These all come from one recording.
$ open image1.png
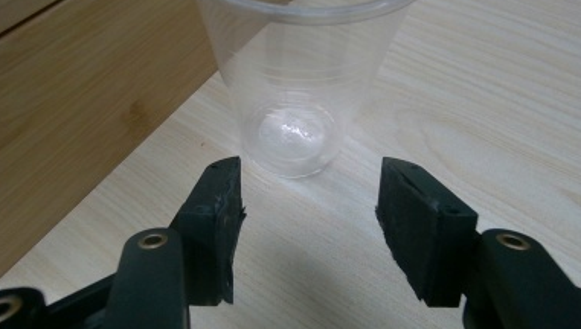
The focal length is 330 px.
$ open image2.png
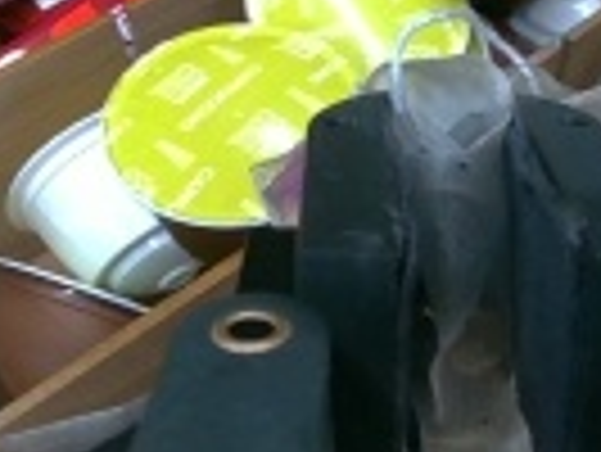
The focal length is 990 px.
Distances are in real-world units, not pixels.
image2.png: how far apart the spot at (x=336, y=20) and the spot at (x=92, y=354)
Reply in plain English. A straight line from the spot at (x=336, y=20) to the spot at (x=92, y=354) would be 92 mm long.
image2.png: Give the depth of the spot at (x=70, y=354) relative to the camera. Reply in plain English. Relative to the camera, the spot at (x=70, y=354) sits at a depth of 197 mm.
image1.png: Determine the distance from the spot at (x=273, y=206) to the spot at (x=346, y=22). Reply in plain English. A string stretched from the spot at (x=273, y=206) to the spot at (x=346, y=22) would measure 94 mm.
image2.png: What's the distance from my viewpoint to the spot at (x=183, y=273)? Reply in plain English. From where the picture was taken, the spot at (x=183, y=273) is about 220 mm away.
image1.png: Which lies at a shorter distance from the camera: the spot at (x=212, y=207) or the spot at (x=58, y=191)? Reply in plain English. Looking at the spot at (x=212, y=207) and the spot at (x=58, y=191), what sits nearer the lens is the spot at (x=212, y=207).
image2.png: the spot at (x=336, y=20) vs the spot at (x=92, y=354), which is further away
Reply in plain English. Looking at the spot at (x=336, y=20) and the spot at (x=92, y=354), the one further back is the spot at (x=336, y=20).
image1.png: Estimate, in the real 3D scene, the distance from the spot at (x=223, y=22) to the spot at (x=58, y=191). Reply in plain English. Between the spot at (x=223, y=22) and the spot at (x=58, y=191), the distance is 103 mm.
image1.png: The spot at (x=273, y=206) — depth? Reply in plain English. The camera is separated from the spot at (x=273, y=206) by 146 mm.
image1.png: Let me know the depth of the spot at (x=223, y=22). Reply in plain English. The spot at (x=223, y=22) has a depth from the camera of 79 mm.
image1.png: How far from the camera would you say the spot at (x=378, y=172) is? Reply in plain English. The depth of the spot at (x=378, y=172) is 157 mm.
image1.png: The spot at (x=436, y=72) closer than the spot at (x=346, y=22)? No
